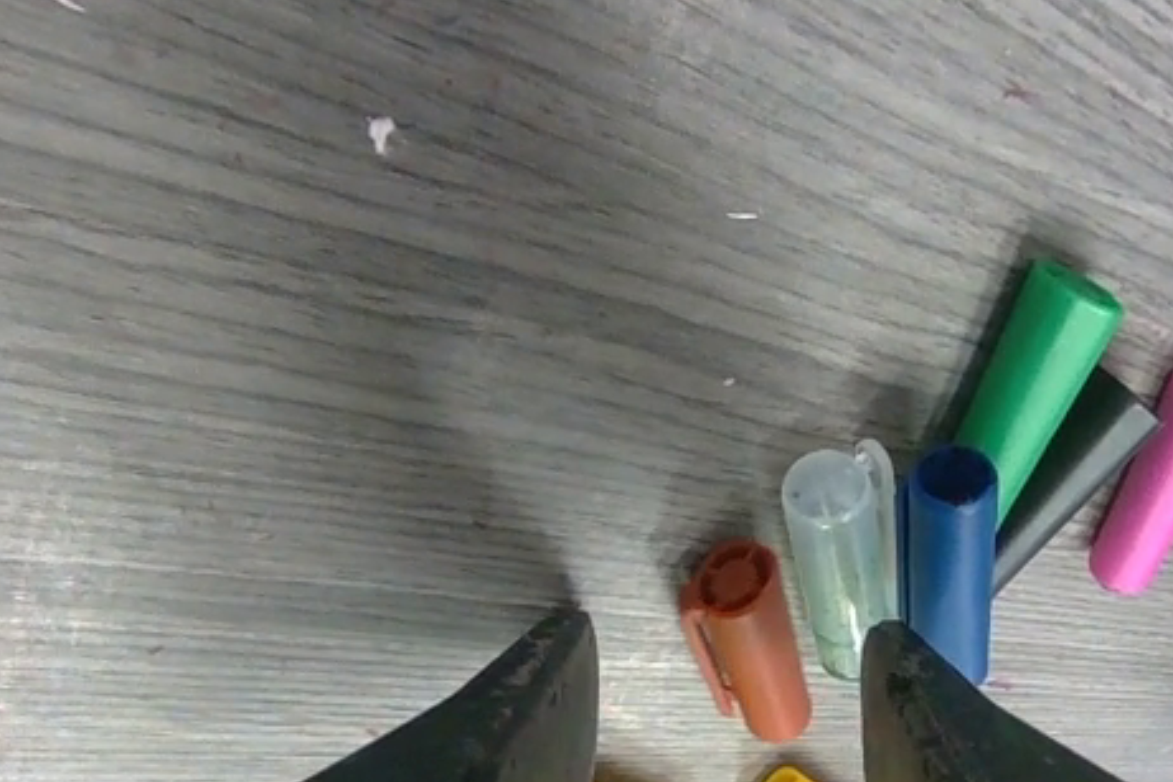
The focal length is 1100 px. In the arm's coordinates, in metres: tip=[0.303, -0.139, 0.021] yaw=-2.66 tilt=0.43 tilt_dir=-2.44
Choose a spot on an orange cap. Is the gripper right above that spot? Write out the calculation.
Orange cap: pixel (750, 643)
Where the gripper would land: (723, 633)
Error right in the picture ≈ 0.003 m
Error up in the picture ≈ -0.001 m
Picture right, in the arm's axes = (cos(yaw), sin(yaw)) = (cos(-2.66), sin(-2.66)) = (-0.886, -0.463)
Picture up, in the arm's axes = (-sin(yaw), cos(yaw)) = (0.463, -0.886)
Move = error right × picture right + error up × picture up = 0.003 × (-0.886, -0.463) + (-0.001) × (0.463, -0.886) = (-0.003, -0.001) m
New position = tip + move = (0.303, -0.139) + (-0.003, -0.001) = (0.300, -0.140) m
Length of the move = √((-0.003)² + (-0.001)²) = 0.003 m
Lined up (within 0.02 m)? 0.003 < 0.02, so yes
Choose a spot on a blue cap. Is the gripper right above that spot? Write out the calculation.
Blue cap: pixel (950, 559)
Where the gripper would land: (723, 633)
Error right in the picture ≈ 0.026 m
Error up in the picture ≈ 0.016 m
Picture right, in the arm's axes = (cos(yaw), sin(yaw)) = (cos(-2.66), sin(-2.66)) = (-0.886, -0.463)
Picture up, in the arm's axes = (-sin(yaw), cos(yaw)) = (0.463, -0.886)
Move = error right × picture right + error up × picture up = 0.026 × (-0.886, -0.463) + 0.016 × (0.463, -0.886) = (-0.016, -0.026) m
New position = tip + move = (0.303, -0.139) + (-0.016, -0.026) = (0.287, -0.165) m
Length of the move = √((-0.016)² + (-0.026)²) = 0.031 m
Lined up (within 0.02 m)? 0.031 ≥ 0.02, so no
